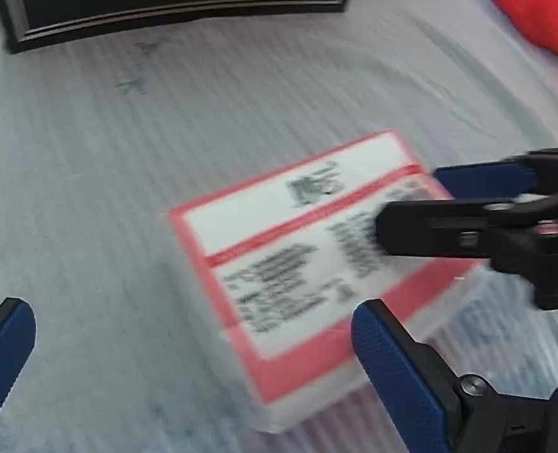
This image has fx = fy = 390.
Relative to point <326, 390>, point <373, 214> is further back by 0.031 meters.
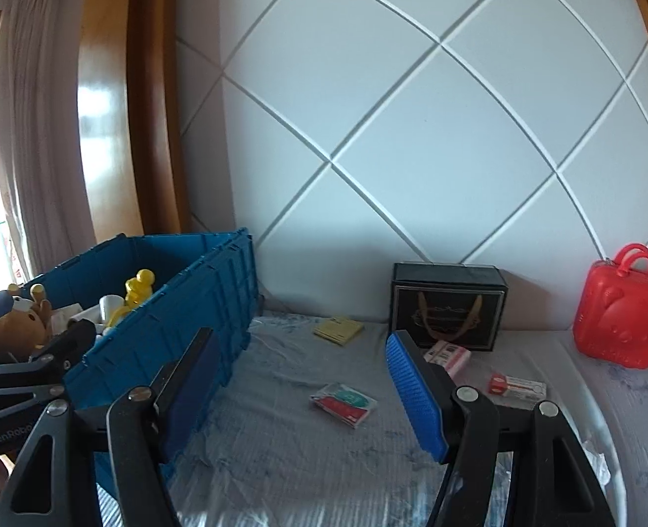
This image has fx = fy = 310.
Relative to point <84, 278>, point <321, 240> is further back by 0.261 meters.
